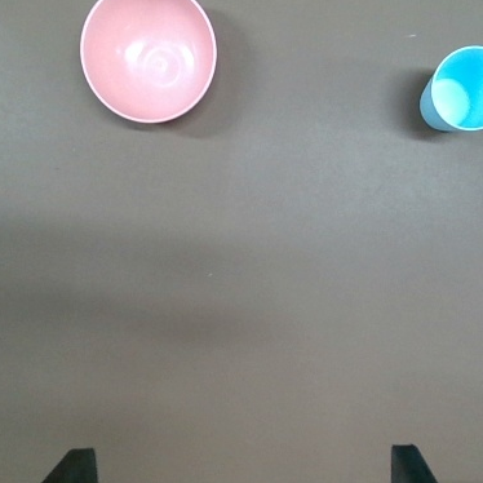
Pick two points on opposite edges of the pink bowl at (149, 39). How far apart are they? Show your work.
True size ≈ 13.5 cm
Edges: (80, 51), (216, 51)
Apparent size = 216 - 80 = 136 px
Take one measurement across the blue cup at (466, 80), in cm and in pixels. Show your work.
True size ≈ 8.3 cm
Edges: (466, 47), (466, 131)
Apparent size = 131 - 47 = 84 px
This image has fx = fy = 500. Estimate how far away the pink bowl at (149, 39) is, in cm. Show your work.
Distance = focal length · true size / apparent size = 500 · 13.5 / 136 = 49.6 cm
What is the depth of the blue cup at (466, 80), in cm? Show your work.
Distance = focal length · true size / apparent size = 500 · 8.3 / 84 = 49.4 cm
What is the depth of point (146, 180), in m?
0.56
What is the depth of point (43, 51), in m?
0.54
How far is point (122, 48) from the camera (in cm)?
52.3
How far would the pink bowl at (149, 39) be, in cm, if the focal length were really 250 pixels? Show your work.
Distance = focal length · true size / apparent size = 250 · 13.5 / 136 = 24.8 cm
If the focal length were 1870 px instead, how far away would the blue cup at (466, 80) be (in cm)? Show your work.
Distance = focal length · true size / apparent size = 1870 · 8.3 / 84 = 184.8 cm
